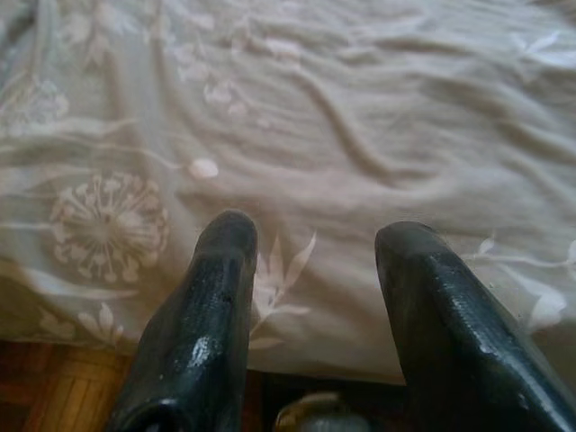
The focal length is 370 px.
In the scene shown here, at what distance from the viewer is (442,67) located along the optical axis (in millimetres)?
326

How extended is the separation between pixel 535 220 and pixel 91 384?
677 millimetres

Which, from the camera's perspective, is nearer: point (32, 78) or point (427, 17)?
point (32, 78)

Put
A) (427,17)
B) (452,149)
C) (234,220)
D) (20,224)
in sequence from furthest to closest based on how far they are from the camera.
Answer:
(427,17) > (452,149) > (20,224) > (234,220)

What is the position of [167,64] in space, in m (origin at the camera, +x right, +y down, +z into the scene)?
(-0.101, -0.129, 0.303)

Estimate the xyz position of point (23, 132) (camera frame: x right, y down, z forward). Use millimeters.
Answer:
(-195, -63, 267)

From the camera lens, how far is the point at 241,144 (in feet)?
0.928

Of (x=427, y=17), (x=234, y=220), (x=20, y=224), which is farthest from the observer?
(x=427, y=17)

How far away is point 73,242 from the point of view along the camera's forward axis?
25.6 cm

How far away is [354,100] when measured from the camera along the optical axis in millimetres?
308

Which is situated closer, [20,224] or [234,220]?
[234,220]

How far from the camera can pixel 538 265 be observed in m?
0.268

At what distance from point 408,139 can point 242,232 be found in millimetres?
243

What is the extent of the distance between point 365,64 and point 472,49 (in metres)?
0.104

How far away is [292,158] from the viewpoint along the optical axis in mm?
283

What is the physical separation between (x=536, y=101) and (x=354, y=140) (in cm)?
17.4

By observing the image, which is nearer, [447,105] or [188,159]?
[188,159]

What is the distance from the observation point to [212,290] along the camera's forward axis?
0.063 metres

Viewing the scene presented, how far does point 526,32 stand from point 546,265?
0.776 feet

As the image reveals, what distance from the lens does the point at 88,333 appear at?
26.7 centimetres

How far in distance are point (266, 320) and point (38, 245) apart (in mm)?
167

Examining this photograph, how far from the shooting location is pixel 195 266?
71 millimetres

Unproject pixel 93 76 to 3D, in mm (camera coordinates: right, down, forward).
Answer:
(-157, -114, 291)
